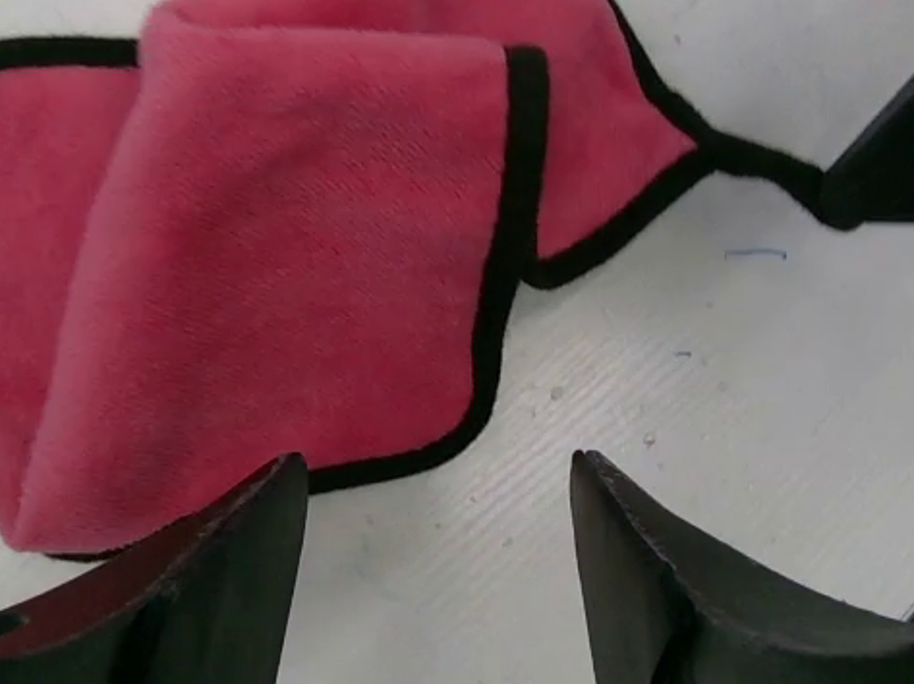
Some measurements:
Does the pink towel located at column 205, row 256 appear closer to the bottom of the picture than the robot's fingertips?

No.

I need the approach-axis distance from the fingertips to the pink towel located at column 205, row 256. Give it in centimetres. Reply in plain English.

I'd say 5.8 cm.

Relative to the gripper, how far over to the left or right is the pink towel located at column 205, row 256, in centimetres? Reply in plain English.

Close to 5.9 cm to the left.

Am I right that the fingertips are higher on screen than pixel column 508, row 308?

No.

